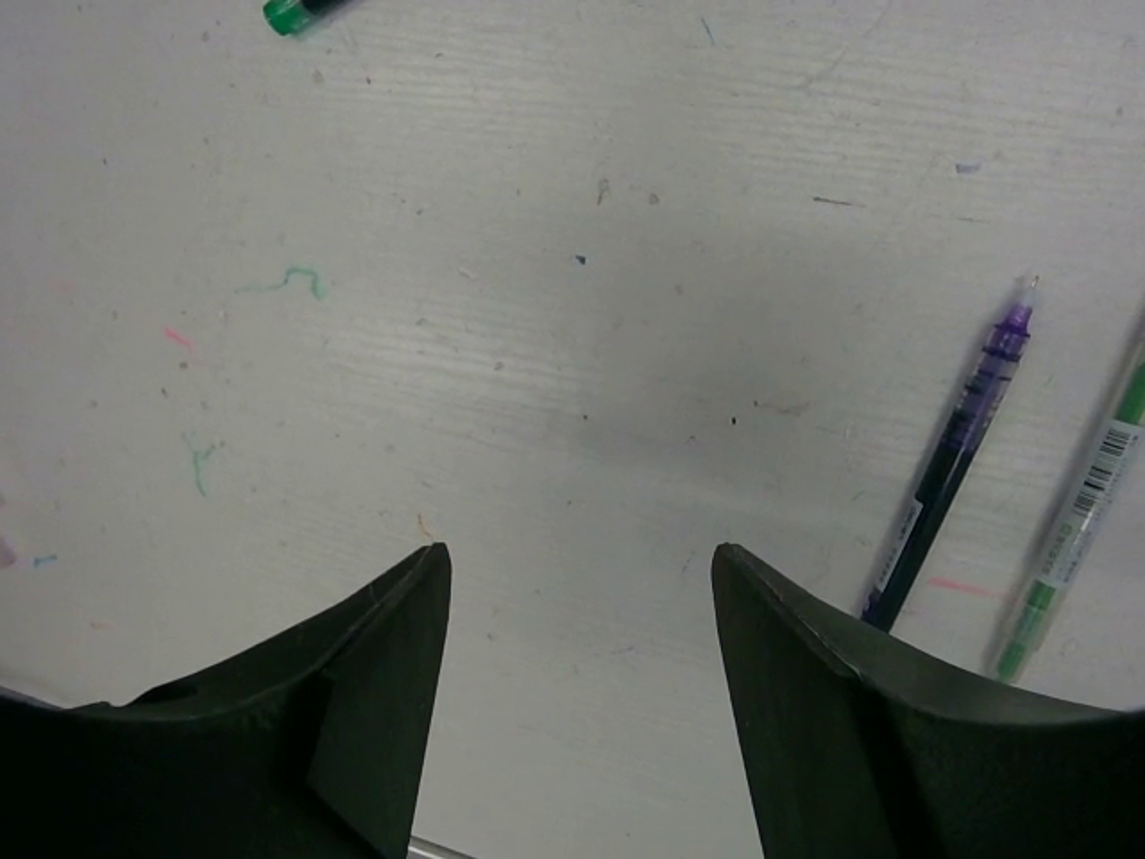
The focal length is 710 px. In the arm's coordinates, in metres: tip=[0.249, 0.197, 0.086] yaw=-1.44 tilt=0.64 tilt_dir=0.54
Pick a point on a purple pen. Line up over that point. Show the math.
Purple pen: at (984, 392)
Going straight down, the gripper lands at: (651, 432)
Gap right in the picture ≈ 0.089 m
Gap up in the picture ≈ 0.020 m
Picture right, in the arm's axes = (cos(yaw), sin(yaw)) = (cos(-1.44), sin(-1.44)) = (0.130, -0.991)
Picture up, in the arm's axes = (-sin(yaw), cos(yaw)) = (0.991, 0.130)
Move = gap right × picture right + gap up × picture up = 0.089 × (0.130, -0.991) + 0.020 × (0.991, 0.130) = (0.031, -0.086) m
Target = tip + move = (0.249, 0.197) + (0.031, -0.086) = (0.280, 0.111) m
Length of the move = √(0.031² + (-0.086)²) = 0.091 m
Lined up to begin with (within 0.02 m)? 0.091 ≥ 0.02, so no
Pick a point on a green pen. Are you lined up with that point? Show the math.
Green pen: at (1092, 493)
Going straight down, the gripper lands at: (651, 432)
Gap right in the picture ≈ 0.119 m
Gap up in the picture ≈ -0.006 m
Picture right, in the arm's axes = (cos(yaw), sin(yaw)) = (cos(-1.44), sin(-1.44)) = (0.130, -0.991)
Picture up, in the arm's axes = (-sin(yaw), cos(yaw)) = (0.991, 0.130)
Move = gap right × picture right + gap up × picture up = 0.119 × (0.130, -0.991) + (-0.006) × (0.991, 0.130) = (0.010, -0.119) m
Target = tip + move = (0.249, 0.197) + (0.010, -0.119) = (0.259, 0.078) m
Length of the move = √(0.010² + (-0.119)²) = 0.119 m
Lined up (within 0.02 m)? 0.119 ≥ 0.02, so no
